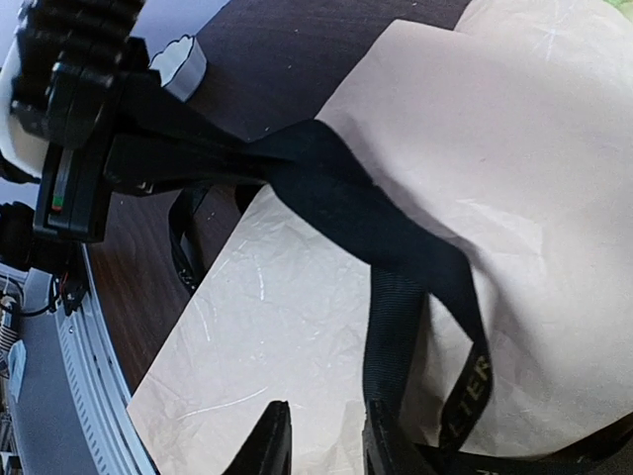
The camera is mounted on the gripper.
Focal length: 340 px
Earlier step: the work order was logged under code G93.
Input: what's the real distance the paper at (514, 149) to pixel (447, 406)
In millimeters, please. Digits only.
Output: 110
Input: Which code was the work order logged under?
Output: The work order was logged under code G93.
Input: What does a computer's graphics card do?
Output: It processes and produces the images shown on the screen.
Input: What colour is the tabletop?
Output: The tabletop is dark brown.
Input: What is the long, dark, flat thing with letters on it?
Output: A ribbon or strap
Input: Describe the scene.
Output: A black gripper at the upper left holds a long dark strap over creased, pale paper. The paper lies on a dark brown table, and two black finger tips show at the bottom edge. A small white dish sits near the top left.
